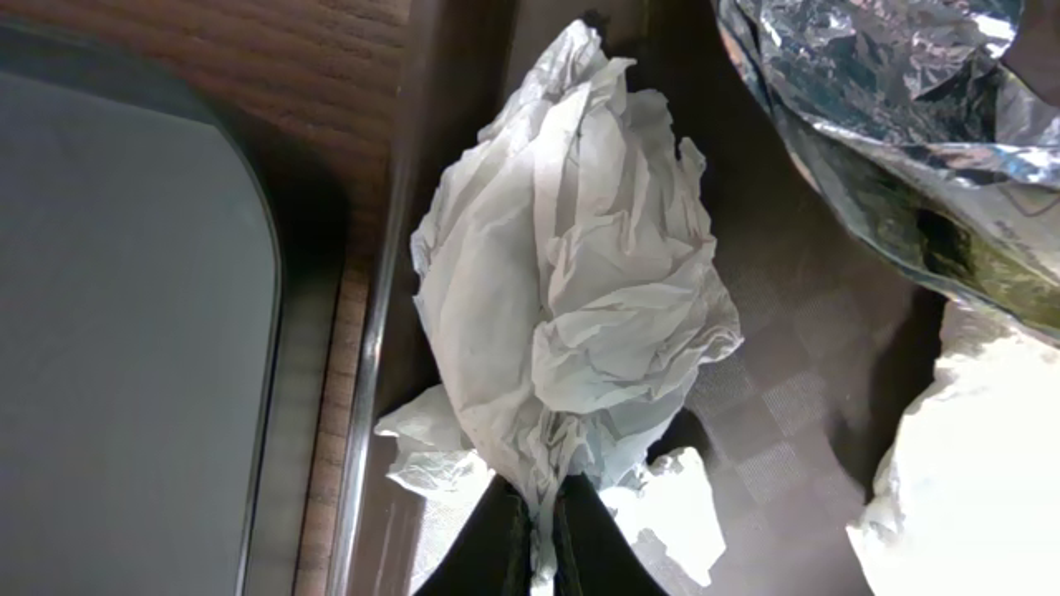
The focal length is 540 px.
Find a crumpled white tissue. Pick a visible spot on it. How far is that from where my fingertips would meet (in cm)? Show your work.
Where the fingertips would meet: at (528, 489), depth ≈ 9.5 cm
Crumpled white tissue: at (565, 282), depth ≈ 8.4 cm
Ahead = object depth − fingertip depth = 8.4 − 9.5 = -1.1 cm
Right of the fingertips ≈ 0.6 cm
Down from the fingertips ≈ -3.6 cm
Straight-line distance = √(ahead² + right² + down²) = √((-1.1)² + 0.6² + (-3.6)²) = 3.8 cm
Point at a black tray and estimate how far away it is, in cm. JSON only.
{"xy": [116, 333], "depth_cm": 11.4}
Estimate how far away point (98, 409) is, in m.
0.12
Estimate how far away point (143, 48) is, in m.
0.10
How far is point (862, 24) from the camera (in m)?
0.09
